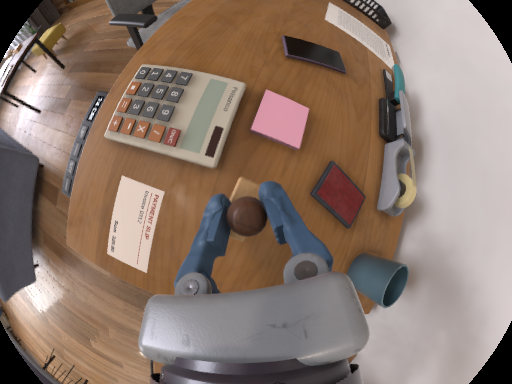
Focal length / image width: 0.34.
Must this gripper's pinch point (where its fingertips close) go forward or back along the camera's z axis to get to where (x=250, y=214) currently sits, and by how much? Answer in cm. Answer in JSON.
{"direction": "back", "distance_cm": 2.4}

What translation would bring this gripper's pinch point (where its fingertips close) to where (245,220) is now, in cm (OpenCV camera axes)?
(0.1, 1.0, -2.4)

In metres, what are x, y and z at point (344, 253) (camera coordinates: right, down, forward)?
(0.159, 0.110, 0.268)

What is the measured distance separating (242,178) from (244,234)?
5.8 centimetres

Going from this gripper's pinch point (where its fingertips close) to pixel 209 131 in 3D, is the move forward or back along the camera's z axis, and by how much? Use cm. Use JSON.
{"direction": "forward", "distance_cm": 8.8}

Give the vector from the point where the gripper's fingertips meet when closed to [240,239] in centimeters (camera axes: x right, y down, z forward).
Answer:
(-0.7, 3.4, 2.2)

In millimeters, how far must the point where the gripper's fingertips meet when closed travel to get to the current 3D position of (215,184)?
116

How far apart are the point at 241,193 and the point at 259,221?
0.160 feet

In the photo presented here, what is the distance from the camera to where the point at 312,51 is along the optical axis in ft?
0.851

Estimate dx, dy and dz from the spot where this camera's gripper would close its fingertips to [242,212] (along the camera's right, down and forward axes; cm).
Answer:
(-0.1, 0.5, -2.4)

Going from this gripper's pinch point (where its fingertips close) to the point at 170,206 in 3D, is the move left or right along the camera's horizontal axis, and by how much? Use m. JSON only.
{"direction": "left", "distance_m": 0.109}

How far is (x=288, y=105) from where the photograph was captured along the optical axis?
24.1 centimetres

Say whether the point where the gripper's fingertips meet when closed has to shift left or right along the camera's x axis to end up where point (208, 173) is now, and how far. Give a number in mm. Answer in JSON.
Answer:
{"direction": "left", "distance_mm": 57}

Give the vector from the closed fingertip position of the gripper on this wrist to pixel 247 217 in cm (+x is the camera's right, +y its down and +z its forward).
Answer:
(0.2, 0.8, -2.4)

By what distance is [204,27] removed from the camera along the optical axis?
0.224 m

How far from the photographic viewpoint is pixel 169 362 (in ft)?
0.093

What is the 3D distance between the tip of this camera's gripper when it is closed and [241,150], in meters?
0.130

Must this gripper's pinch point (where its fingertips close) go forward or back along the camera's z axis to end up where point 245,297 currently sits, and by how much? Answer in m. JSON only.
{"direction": "back", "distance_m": 0.079}

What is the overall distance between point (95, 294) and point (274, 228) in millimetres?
1570

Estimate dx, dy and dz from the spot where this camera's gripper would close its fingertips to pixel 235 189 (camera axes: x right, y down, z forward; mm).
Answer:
(-10, -9, 21)
